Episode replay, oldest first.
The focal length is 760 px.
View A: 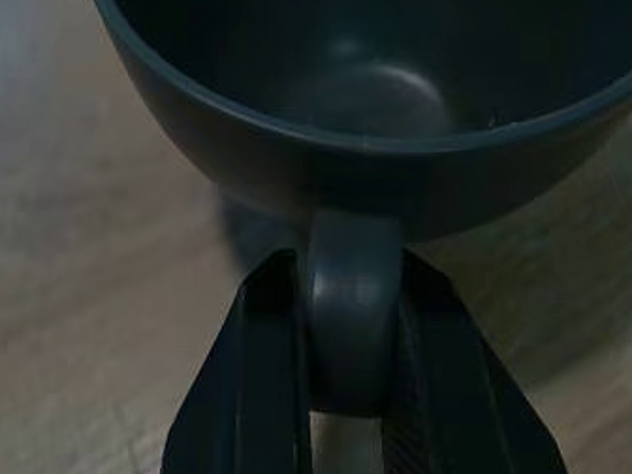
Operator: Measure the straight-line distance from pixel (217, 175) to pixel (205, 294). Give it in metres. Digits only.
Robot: 0.063
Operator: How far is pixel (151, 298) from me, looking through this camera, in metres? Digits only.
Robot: 0.170
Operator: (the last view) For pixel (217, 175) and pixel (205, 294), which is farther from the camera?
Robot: pixel (205, 294)
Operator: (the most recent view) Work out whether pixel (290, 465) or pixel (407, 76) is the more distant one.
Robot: pixel (407, 76)
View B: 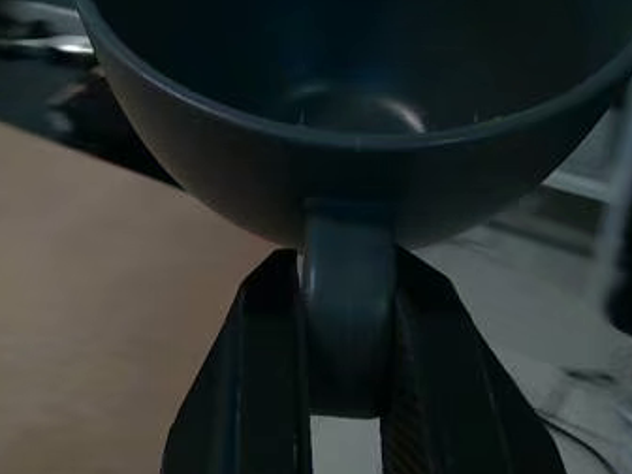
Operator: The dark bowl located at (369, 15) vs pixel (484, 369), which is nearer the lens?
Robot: pixel (484, 369)
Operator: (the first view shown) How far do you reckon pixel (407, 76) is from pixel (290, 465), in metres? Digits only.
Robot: 0.120
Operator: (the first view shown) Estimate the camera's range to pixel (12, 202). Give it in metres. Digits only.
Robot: 0.182
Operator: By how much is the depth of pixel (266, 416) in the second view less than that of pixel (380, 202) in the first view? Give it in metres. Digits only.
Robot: 0.028
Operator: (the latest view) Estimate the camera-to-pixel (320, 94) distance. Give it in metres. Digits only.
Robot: 0.190
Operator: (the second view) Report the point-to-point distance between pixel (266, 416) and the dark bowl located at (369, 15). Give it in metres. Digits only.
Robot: 0.112
